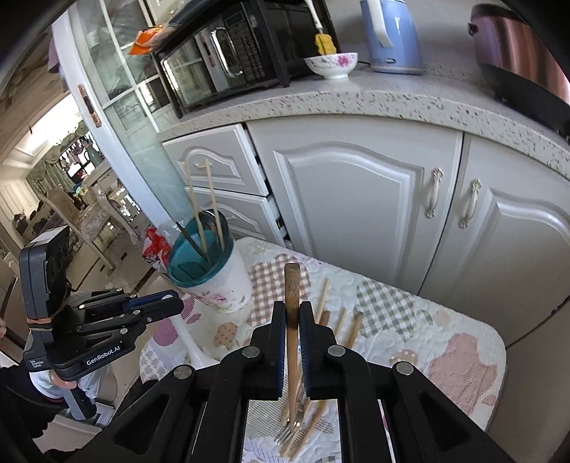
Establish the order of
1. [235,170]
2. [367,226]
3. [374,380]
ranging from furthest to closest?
[235,170]
[367,226]
[374,380]

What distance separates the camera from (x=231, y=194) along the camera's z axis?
66.2cm

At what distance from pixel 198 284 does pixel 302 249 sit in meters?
0.493

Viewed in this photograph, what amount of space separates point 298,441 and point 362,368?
24.9cm

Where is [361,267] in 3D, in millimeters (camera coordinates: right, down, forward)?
(218, 43, 623)

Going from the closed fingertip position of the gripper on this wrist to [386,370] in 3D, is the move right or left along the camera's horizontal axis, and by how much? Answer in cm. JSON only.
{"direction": "right", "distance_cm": 3.7}

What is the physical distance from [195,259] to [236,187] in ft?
1.143

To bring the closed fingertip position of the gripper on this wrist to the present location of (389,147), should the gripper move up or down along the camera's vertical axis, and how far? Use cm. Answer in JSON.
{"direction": "up", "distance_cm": 21.2}

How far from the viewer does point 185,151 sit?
0.620 meters

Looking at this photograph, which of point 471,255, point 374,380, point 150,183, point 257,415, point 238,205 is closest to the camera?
point 374,380

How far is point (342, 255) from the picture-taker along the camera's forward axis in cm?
63.2

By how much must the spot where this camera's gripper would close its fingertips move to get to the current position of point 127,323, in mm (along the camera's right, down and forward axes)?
(-134, 22, 11)

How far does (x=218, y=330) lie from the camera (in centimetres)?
35.2

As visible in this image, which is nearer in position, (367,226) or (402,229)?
(402,229)

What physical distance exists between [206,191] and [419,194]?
67.4cm

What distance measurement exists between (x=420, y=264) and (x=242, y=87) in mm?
637

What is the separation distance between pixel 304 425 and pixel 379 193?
0.415 meters

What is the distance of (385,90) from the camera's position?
22.6 cm

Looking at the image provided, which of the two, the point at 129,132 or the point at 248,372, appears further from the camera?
the point at 129,132

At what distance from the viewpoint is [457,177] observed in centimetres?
26.3

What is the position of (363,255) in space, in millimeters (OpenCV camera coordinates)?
(208, 8, 575)

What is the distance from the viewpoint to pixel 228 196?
0.669m

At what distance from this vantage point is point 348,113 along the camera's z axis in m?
0.282

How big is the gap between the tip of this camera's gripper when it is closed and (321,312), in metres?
0.210

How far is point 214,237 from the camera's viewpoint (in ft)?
1.137

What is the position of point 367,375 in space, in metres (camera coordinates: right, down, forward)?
(0.028, 0.043, 0.064)
